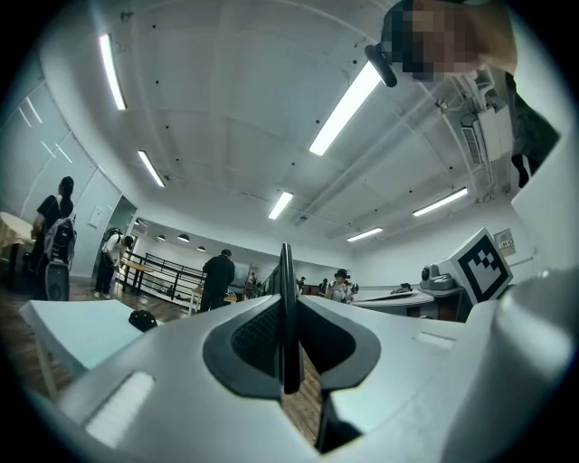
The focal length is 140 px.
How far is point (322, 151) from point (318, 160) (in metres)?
1.174

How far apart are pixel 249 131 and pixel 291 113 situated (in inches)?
34.76

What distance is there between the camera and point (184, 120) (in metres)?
1.908

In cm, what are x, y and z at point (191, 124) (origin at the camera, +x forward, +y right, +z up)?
(201.0, -197.5, 213.9)

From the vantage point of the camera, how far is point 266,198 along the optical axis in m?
4.086

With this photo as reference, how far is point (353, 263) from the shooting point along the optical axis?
18.393ft

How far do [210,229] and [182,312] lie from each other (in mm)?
2476

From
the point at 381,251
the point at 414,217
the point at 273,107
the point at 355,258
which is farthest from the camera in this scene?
the point at 355,258

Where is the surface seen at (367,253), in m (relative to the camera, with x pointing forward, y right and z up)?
(5.053, 3.218, -0.995)

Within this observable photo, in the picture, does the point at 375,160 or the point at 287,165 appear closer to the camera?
the point at 375,160

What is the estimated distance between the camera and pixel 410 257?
138.17 inches

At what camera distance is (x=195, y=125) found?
2.048m

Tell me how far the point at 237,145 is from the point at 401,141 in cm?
310.5

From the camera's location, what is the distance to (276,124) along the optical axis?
2.043 metres

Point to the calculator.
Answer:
(285, 311)

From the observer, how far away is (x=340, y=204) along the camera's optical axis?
361.3 centimetres

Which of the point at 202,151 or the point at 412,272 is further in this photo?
the point at 412,272

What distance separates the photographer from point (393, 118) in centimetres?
145.2
